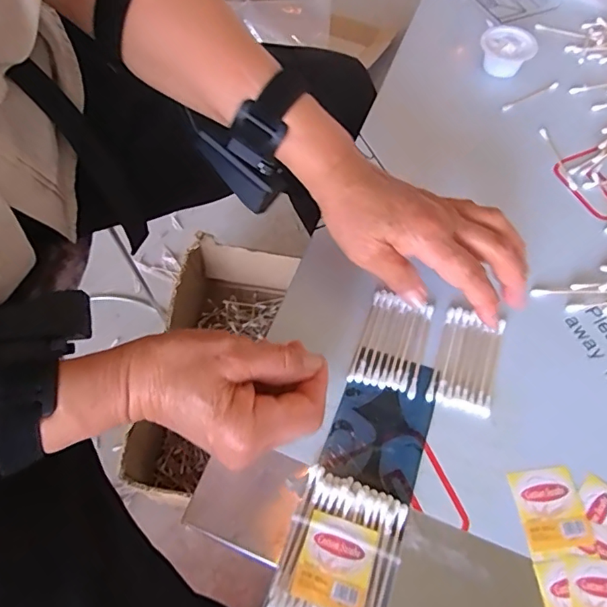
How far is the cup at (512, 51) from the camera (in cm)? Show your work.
Opposite edges: (480, 47), (538, 47)
Real size ~ 5.8 cm
Size in pixels = 538 - 480 = 58 px
Focal length ~ 500 px
Distance from the camera = focal length * real size / size in pixels = 500 * 5.8 / 58 = 50.0 cm
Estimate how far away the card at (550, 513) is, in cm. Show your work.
Opposite edges: (538, 469), (564, 553)
Real size ~ 5.3 cm
Size in pixels = sqrt((564 - 538)**2 + (553 - 469)**2) = 88 px
Distance from the camera = focal length * real size / size in pixels = 500 * 5.3 / 88 = 30.1 cm
